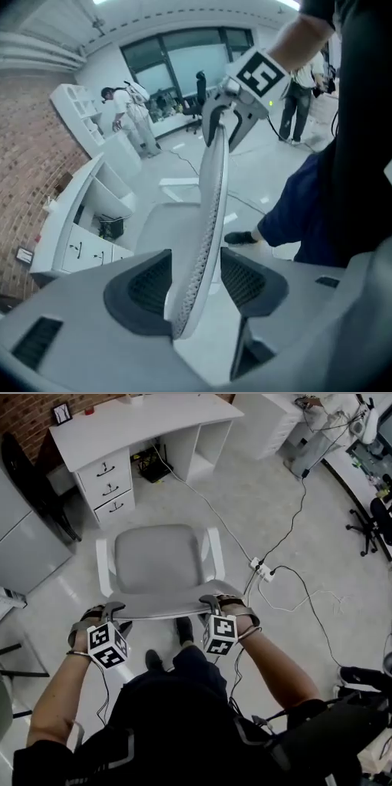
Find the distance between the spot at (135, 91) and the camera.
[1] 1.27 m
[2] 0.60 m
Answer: 1
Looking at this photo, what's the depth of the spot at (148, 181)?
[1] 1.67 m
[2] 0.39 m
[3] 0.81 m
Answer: 1
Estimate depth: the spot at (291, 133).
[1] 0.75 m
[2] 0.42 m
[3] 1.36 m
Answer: 3
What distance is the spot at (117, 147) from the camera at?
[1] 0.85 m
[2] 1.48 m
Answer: 2
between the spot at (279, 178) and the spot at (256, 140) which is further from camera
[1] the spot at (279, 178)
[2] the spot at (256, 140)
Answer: 2
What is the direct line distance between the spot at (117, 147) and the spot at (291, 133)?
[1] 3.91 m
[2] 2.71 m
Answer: 2
